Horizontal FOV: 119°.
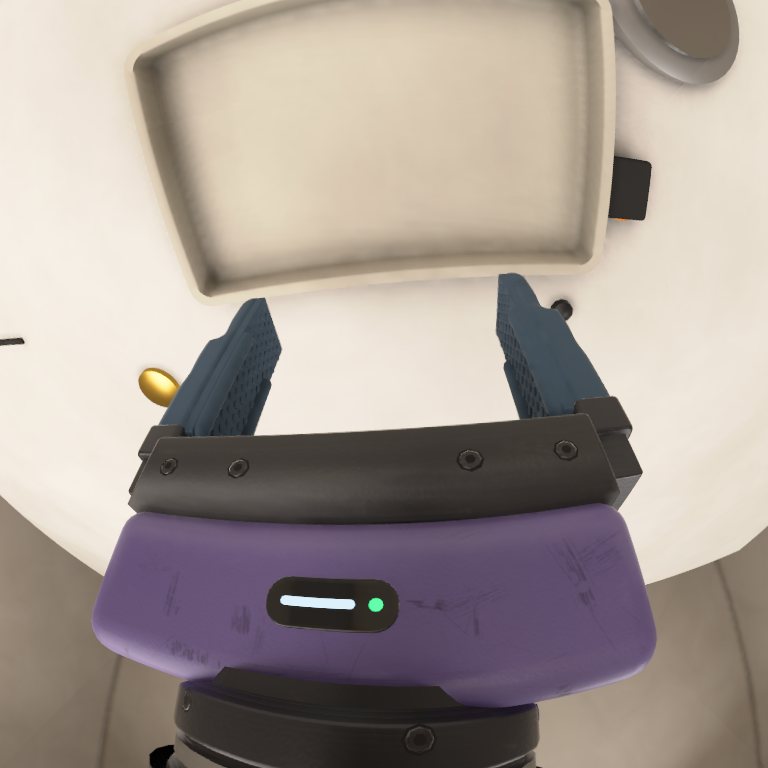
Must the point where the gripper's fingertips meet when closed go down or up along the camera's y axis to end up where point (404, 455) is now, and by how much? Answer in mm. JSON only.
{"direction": "down", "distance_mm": 42}

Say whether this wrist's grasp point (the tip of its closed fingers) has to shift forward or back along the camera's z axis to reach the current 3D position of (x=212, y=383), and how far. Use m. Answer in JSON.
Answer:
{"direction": "back", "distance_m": 0.045}

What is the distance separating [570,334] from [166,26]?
0.26 meters

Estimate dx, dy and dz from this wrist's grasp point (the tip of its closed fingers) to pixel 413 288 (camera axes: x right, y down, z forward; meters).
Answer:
(0.019, -0.031, 0.078)

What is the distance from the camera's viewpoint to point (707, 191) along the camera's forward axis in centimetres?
15.8

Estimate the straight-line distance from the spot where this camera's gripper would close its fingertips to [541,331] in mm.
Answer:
69

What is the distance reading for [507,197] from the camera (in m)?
0.18

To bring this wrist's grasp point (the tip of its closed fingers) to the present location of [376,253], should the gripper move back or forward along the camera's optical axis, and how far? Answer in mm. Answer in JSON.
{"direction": "forward", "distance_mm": 57}

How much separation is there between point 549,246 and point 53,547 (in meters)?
2.36

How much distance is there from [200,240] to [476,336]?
19.4 centimetres

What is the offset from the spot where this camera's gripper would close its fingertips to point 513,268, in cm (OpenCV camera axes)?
(7.2, -3.4, 3.8)

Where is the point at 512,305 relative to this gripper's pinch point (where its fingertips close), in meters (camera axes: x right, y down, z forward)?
(0.045, 0.003, -0.030)

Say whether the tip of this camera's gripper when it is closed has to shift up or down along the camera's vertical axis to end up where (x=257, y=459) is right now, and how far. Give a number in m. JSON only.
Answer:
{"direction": "down", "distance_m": 0.044}

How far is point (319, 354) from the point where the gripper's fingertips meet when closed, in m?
0.12

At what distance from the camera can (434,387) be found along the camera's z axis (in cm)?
28.3

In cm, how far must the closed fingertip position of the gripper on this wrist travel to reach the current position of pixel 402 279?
5.5

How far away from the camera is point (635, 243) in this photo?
194mm

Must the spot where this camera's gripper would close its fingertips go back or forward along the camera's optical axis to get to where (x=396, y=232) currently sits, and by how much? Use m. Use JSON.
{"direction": "forward", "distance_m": 0.049}

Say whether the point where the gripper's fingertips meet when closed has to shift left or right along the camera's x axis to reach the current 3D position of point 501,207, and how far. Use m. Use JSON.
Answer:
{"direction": "right", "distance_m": 0.067}

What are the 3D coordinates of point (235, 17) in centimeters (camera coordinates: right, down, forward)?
(-7.0, -17.3, 10.3)
